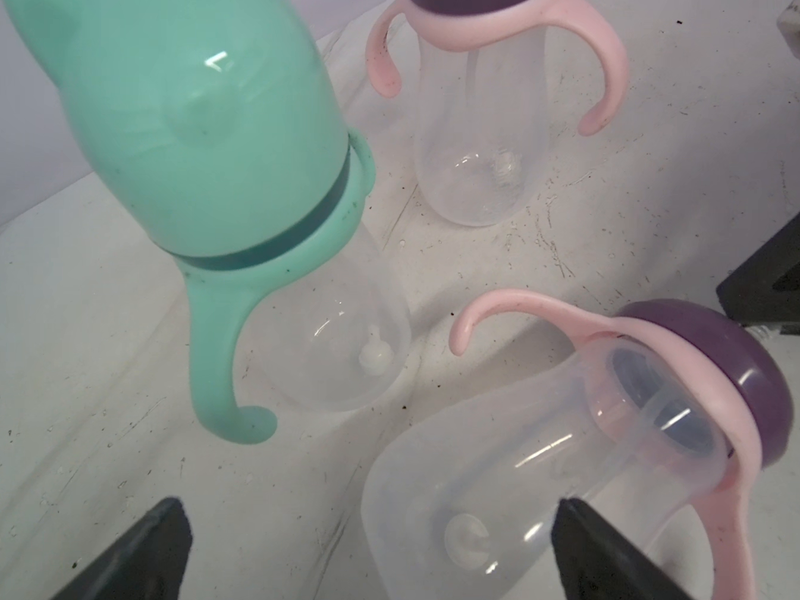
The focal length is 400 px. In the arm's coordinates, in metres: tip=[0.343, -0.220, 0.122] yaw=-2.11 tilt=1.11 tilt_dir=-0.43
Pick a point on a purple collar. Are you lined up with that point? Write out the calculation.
Purple collar: at (746, 369)
Going straight down, the gripper lands at: (426, 561)
Gap right in the picture ≈ 0.113 m
Gap up in the picture ≈ 0.041 m
Picture right, in the arm's axes = (cos(yaw), sin(yaw)) = (cos(-2.11), sin(-2.11)) = (-0.513, -0.858)
Picture up, in the arm's axes = (-sin(yaw), cos(yaw)) = (0.858, -0.513)
Move = gap right * picture right + gap up * picture up = 0.113 * (-0.513, -0.858) + 0.041 * (0.858, -0.513) = (-0.023, -0.118) m
Goal = tip + move = (0.343, -0.220) + (-0.023, -0.118) = (0.320, -0.338) m
Distance to move = sqrt((-0.023)^2 + (-0.118)^2) = 0.120 m
Lined up (within 0.02 m)? 0.120 >= 0.02, so no
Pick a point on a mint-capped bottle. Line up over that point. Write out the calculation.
Mint-capped bottle: at (198, 128)
Going straight down, the gripper lands at: (426, 561)
Gap right in the picture ≈ -0.024 m
Gap up in the picture ≈ 0.060 m
Picture right, in the arm's axes = (cos(yaw), sin(yaw)) = (cos(-2.11), sin(-2.11)) = (-0.513, -0.858)
Picture up, in the arm's axes = (-sin(yaw), cos(yaw)) = (0.858, -0.513)
Move = gap right * picture right + gap up * picture up = -0.024 * (-0.513, -0.858) + 0.060 * (0.858, -0.513) = (0.064, -0.010) m
Goal = tip + move = (0.343, -0.220) + (0.064, -0.010) = (0.407, -0.230) m
Distance to move = sqrt(0.064^2 + (-0.010)^2) = 0.065 m
Lined up before the move (within 0.02 m)? 0.065 >= 0.02, so no
